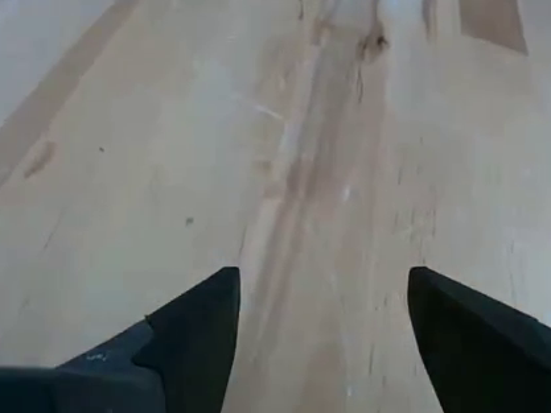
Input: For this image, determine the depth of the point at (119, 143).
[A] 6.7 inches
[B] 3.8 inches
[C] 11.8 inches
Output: A
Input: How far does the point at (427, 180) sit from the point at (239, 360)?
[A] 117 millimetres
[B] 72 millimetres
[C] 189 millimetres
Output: A
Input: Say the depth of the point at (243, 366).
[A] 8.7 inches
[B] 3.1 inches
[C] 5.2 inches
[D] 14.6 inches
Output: C
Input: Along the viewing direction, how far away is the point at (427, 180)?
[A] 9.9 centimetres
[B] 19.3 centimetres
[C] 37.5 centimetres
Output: B
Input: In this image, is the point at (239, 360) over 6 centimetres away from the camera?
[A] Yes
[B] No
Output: A
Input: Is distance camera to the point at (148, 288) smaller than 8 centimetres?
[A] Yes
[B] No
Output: B
